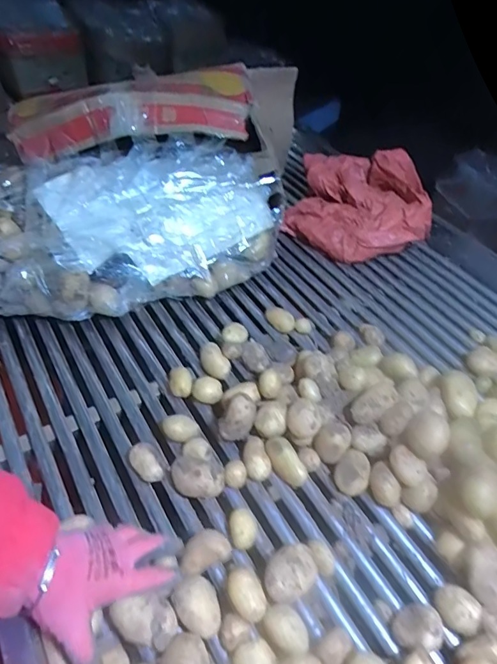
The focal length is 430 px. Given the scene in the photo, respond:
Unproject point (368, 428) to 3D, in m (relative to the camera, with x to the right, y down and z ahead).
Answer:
(0.158, 0.127, 0.567)

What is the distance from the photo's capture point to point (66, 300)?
0.655 meters

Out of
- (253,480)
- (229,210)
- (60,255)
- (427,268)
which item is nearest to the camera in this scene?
(253,480)

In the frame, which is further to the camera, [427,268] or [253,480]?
[427,268]

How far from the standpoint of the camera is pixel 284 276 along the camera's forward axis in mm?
873

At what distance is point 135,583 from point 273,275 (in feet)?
1.982

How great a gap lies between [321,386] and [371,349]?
13.2 cm

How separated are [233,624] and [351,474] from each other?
219 mm

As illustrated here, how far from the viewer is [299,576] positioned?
457 millimetres

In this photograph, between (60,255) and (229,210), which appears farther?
(229,210)

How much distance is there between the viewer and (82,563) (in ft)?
1.242

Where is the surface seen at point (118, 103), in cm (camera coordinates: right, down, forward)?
(-21.0, -36.7, 69.4)

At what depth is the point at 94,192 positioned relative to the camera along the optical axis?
0.691 m

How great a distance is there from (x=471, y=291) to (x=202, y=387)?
60.8 centimetres

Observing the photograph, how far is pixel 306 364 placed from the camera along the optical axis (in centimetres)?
62.5

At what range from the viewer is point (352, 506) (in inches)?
21.58

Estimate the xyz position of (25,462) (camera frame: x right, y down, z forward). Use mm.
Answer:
(-293, 171, 566)

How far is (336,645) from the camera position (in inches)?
16.97

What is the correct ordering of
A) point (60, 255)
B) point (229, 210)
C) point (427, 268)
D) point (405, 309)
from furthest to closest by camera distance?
point (427, 268)
point (405, 309)
point (229, 210)
point (60, 255)

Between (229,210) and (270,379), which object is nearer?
(270,379)

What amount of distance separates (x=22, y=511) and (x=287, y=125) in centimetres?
92.8

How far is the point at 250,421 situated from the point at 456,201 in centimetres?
171.9

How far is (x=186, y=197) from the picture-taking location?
72.3 cm
